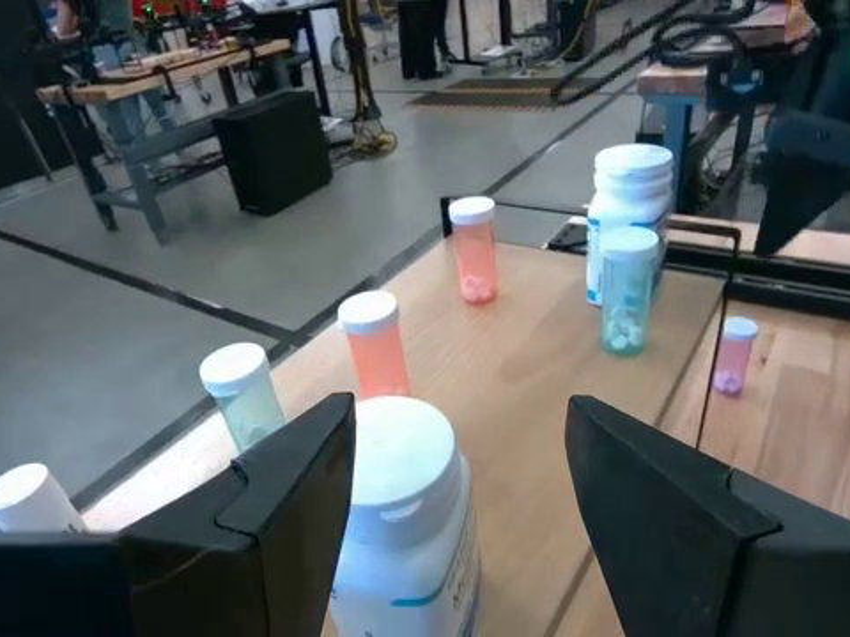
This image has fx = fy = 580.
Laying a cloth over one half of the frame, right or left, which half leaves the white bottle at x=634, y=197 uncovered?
Left.
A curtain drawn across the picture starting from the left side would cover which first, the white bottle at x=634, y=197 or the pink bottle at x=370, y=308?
The pink bottle.
